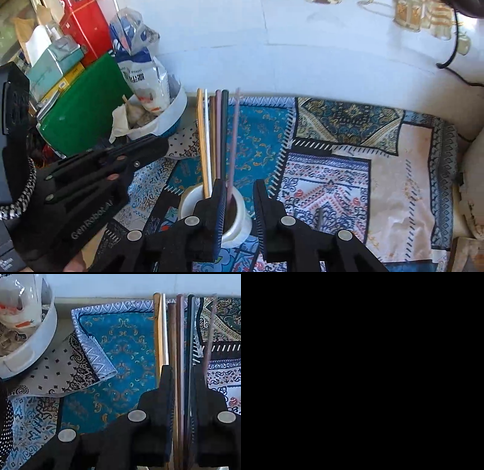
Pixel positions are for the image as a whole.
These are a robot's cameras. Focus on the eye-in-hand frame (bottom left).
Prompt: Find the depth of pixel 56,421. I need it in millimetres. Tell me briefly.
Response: Pixel 56,421 sits 339 millimetres from the camera.

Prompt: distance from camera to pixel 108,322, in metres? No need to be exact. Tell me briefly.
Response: From where the picture was taken, pixel 108,322 is about 0.42 metres away.

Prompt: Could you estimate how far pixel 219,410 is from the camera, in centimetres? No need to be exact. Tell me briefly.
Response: From the viewpoint of this photo, pixel 219,410 is 9 centimetres away.

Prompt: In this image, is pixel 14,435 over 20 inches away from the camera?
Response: no

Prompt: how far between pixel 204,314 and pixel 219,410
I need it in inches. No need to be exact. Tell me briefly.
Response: A straight line from pixel 204,314 to pixel 219,410 would be 14 inches long.

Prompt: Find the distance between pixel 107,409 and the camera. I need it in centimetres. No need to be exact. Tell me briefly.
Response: From where the picture was taken, pixel 107,409 is about 34 centimetres away.

